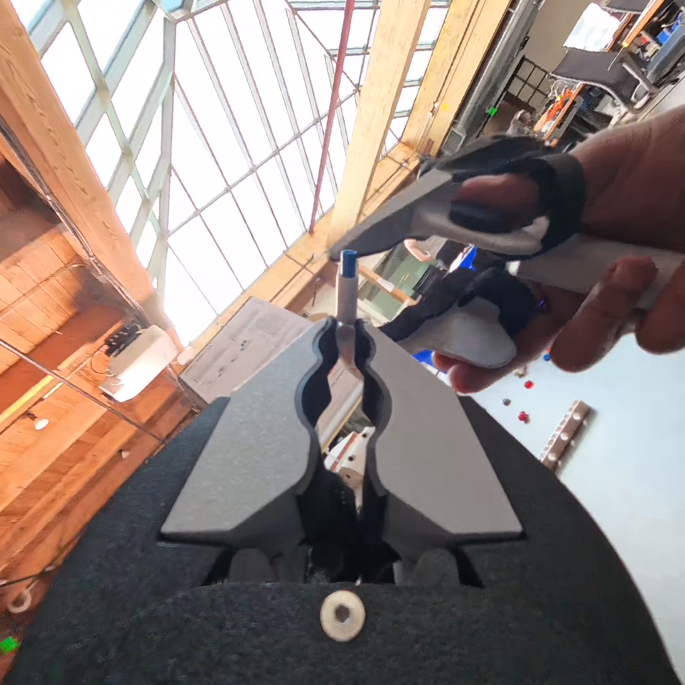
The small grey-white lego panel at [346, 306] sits 12.9 centimeters from the camera.
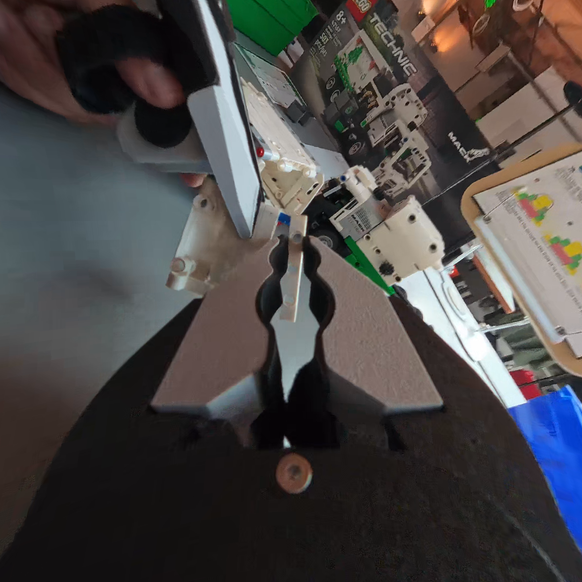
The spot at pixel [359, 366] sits 7.4 centimeters from the camera.
